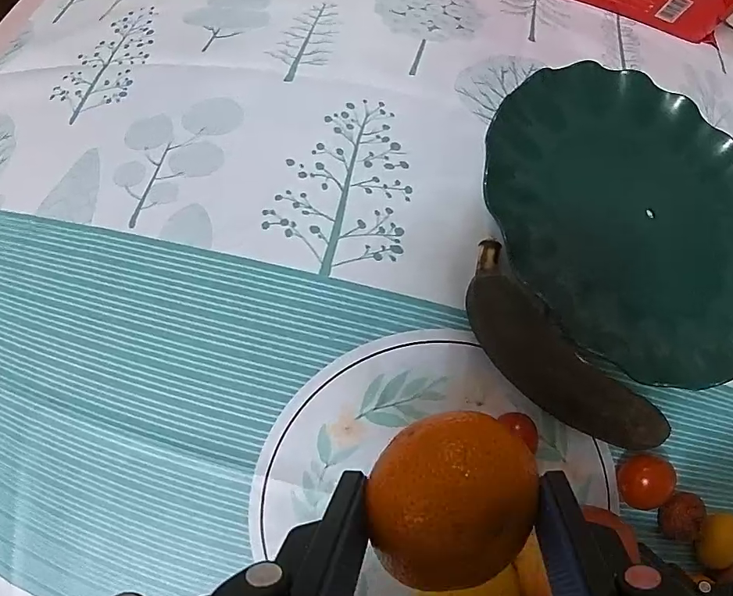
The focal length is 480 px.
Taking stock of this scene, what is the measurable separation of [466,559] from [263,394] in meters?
0.169

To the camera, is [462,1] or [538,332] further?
[462,1]

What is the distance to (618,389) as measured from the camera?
225mm

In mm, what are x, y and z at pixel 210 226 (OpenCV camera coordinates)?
(-93, -44, 273)

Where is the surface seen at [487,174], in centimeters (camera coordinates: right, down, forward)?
(6.6, -7.2, 26.2)

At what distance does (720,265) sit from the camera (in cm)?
27.4

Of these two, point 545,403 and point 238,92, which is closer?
point 545,403

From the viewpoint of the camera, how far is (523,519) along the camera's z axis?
0.098 m

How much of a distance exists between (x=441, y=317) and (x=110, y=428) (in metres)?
0.197

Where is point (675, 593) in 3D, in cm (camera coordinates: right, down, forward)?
(5.0, 4.8, 5.6)

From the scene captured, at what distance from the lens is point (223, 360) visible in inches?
9.83

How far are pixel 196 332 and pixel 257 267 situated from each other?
49 millimetres

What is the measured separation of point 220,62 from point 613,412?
0.347 metres

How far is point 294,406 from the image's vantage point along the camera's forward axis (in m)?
0.244

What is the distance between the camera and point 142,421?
9.37 inches

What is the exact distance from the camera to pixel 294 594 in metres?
0.072

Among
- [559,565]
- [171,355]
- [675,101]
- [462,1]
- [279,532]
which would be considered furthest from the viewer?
[462,1]

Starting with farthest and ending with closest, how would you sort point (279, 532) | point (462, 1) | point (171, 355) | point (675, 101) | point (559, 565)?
point (462, 1) → point (675, 101) → point (171, 355) → point (279, 532) → point (559, 565)

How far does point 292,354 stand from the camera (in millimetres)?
252

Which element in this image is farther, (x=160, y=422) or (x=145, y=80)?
(x=145, y=80)

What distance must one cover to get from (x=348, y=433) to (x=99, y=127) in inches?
10.90

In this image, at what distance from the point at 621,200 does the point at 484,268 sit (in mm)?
120

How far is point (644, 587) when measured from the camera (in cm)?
6.0
